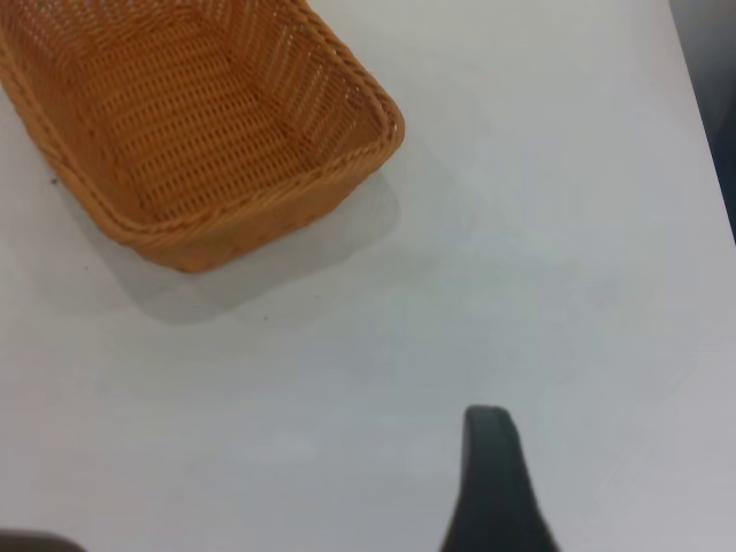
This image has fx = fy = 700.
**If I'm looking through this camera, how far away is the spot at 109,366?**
approximately 45.0 centimetres

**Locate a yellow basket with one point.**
196,128

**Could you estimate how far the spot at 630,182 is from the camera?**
approximately 56.5 centimetres

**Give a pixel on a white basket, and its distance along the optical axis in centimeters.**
not found

